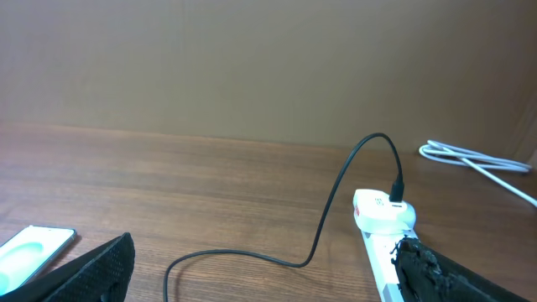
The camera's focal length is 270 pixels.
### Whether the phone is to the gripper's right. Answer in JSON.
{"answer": false}

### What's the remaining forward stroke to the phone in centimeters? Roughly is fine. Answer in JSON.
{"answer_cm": 16}

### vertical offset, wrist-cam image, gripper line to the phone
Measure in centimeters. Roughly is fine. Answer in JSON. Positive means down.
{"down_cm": 16}

